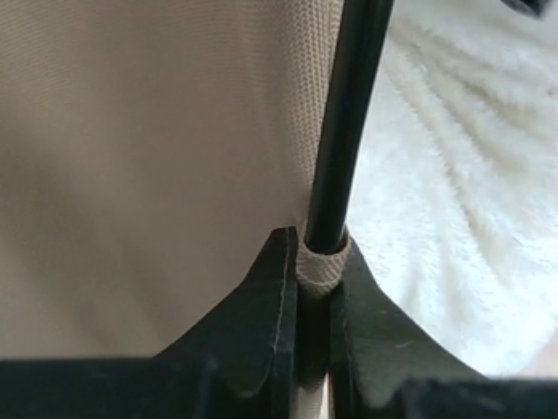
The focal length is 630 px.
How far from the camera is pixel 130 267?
0.205 meters

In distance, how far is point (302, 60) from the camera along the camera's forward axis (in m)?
0.109

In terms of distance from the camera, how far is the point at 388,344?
0.276 feet

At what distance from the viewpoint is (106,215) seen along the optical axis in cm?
20.0

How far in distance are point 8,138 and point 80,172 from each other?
0.96 inches

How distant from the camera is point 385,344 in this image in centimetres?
8.4

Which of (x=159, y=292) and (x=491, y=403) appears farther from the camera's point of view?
(x=159, y=292)

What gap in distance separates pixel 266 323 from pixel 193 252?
0.092m

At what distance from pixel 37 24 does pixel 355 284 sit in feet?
0.388

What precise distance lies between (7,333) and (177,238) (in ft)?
0.299

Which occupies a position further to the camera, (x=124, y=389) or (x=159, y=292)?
(x=159, y=292)

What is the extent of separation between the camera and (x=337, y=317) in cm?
9.7

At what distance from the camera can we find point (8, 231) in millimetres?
211

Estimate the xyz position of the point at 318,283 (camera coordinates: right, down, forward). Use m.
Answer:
(0.007, 0.013, 0.109)

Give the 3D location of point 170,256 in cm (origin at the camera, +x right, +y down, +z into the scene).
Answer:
(-3.2, 1.4, 19.0)

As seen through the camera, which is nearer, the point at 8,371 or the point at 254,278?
the point at 8,371

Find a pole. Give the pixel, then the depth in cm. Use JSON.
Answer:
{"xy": [366, 26], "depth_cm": 8.5}

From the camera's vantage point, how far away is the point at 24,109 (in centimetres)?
18.8
